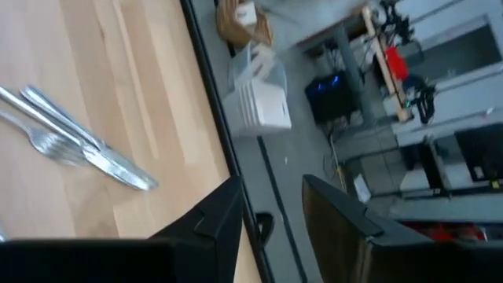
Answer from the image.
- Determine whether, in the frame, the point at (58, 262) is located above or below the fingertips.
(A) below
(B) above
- (A)
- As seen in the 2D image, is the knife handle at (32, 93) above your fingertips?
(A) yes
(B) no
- (A)
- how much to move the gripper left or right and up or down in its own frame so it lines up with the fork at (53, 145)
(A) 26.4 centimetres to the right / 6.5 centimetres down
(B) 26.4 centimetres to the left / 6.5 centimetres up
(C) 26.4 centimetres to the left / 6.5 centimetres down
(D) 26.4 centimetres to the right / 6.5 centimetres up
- (C)
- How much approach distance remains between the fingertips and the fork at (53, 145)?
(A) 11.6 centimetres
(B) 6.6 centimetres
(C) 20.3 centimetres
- (C)
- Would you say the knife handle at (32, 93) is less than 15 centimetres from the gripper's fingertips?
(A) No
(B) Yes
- (A)
